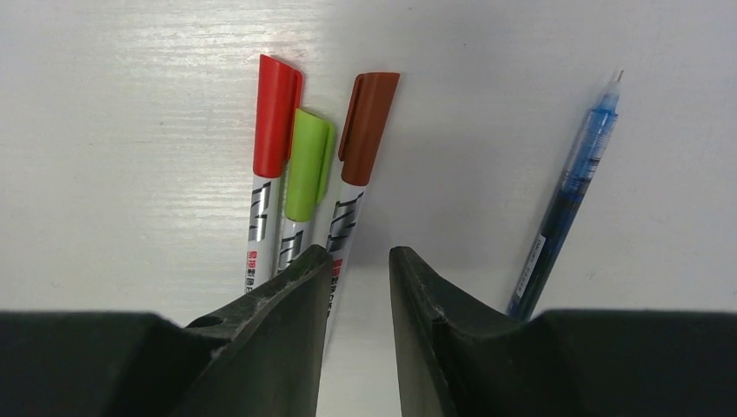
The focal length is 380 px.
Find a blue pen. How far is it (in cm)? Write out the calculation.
Pixel: (566, 192)
Edges: (556, 190), (581, 201)
Size in the image = √((581 − 556)² + (201 − 190)²) = 27 px
True size ≈ 1.0 cm
Depth = focal length × true size ÷ size in the image = 380 × 1.0 ÷ 27 = 14.1 cm
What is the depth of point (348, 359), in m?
0.183
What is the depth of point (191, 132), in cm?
14.1
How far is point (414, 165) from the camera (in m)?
0.148
